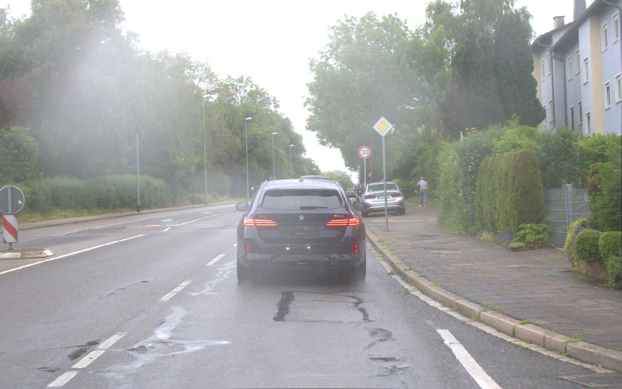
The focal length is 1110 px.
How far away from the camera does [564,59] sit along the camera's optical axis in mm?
61546

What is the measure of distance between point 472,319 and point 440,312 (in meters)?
0.75

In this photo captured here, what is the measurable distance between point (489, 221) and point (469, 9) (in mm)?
56204

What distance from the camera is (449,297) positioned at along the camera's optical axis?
44.5 feet

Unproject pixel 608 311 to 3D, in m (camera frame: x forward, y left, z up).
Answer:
(11.75, -3.17, -1.27)

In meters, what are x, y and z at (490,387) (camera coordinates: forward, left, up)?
(8.21, -1.35, -1.45)

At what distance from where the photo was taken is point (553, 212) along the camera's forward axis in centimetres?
2103

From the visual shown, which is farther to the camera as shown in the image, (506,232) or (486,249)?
(506,232)

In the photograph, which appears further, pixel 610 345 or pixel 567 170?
pixel 567 170

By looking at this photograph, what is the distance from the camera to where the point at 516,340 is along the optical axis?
35.7ft

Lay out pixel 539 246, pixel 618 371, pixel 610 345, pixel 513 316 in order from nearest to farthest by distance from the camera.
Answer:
pixel 618 371 < pixel 610 345 < pixel 513 316 < pixel 539 246

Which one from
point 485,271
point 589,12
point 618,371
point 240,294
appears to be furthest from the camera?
point 589,12

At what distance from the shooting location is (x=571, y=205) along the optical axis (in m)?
19.8

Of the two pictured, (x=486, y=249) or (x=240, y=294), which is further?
(x=486, y=249)

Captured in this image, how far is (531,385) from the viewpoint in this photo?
26.9ft

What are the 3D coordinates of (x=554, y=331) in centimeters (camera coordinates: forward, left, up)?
(1045, -231, -131)

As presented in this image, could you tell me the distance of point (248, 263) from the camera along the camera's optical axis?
1508 cm

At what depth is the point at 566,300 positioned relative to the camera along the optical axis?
42.4ft

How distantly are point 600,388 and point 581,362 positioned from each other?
115 cm

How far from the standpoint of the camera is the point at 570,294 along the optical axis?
43.3ft

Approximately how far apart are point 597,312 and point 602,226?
4194 millimetres

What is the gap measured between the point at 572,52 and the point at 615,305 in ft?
169

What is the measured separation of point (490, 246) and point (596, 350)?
510 inches
